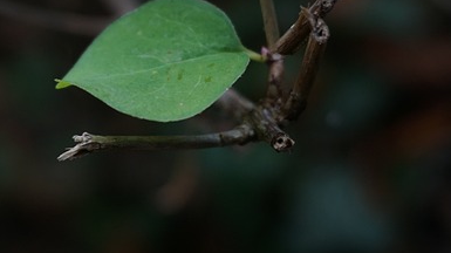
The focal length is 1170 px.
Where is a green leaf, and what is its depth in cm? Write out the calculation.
Pixel: (162, 59)
Edge pixels: (56, 84), (239, 42)
Apparent span = √((239 − 56)² + (84 − 42)²) = 188 px
True span ≈ 4.6 cm
Distance = focal length × true span ÷ apparent span = 1170 × 4.6 ÷ 188 = 28.6 cm
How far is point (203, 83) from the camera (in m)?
0.277
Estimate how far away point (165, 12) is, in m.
0.299
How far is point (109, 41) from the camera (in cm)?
29.6
